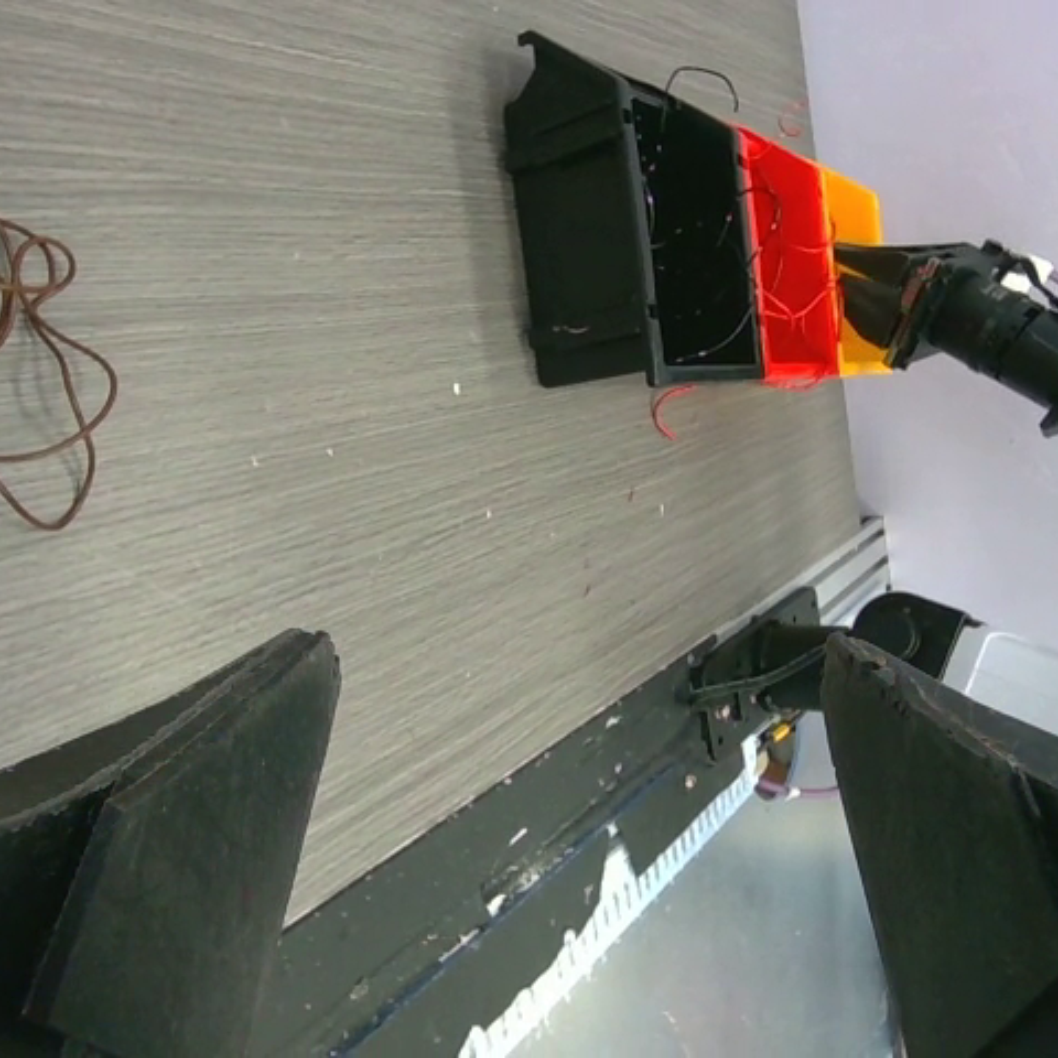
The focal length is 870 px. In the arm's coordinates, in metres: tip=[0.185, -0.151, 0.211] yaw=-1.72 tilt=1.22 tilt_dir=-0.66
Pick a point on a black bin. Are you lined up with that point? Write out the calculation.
Black bin: at (629, 177)
Spot straight below the gripper: (71, 625)
Gap right in the picture ≈ 0.197 m
Gap up in the picture ≈ 0.203 m
Picture right, in the arm's axes = (cos(yaw), sin(yaw)) = (cos(-1.72), sin(-1.72)) = (-0.149, -0.989)
Picture up, in the arm's axes = (-sin(yaw), cos(yaw)) = (0.989, -0.149)
Move = gap right * picture right + gap up * picture up = 0.197 * (-0.149, -0.989) + 0.203 * (0.989, -0.149) = (0.171, -0.225) m
Target = tip + move = (0.185, -0.151) + (0.171, -0.225) = (0.356, -0.376) m
Distance to move = sqrt(0.171^2 + (-0.225)^2) = 0.283 m
Lined up (within 0.02 m)? 0.283 >= 0.02, so no
